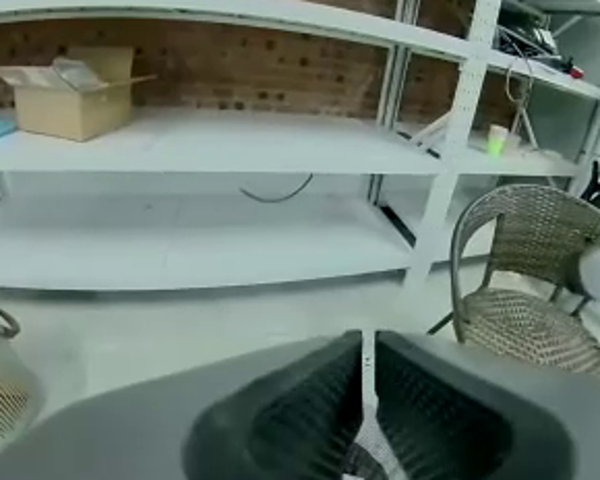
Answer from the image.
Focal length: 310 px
What's the length of the vector from pixel [222, 348] to pixel [170, 365]?
A: 0.380 metres
B: 0.175 metres
=> B
Compute the norm of the vector from pixel [574, 162] to pixel [590, 315].
A: 0.613 metres
B: 0.869 metres
C: 1.231 metres
=> B
So is pixel [574, 162] further from the camera than 0.62 metres, would you say?
A: No
B: Yes
=> B
How much depth separates pixel [253, 25] from pixel [247, 102]?
A: 0.118 metres
B: 0.257 metres
=> B
is pixel [214, 243] more distant from the lens than pixel [170, 365]
A: Yes
B: No
=> A
From the camera, how far is pixel [590, 315]?
A: 1.166 metres
B: 0.831 metres
C: 1.636 metres
D: 0.592 metres
=> A
How far is pixel [222, 348] from me, looking through this camera?
A: 0.359 metres
B: 0.621 metres
C: 1.073 metres
D: 1.854 metres
=> C
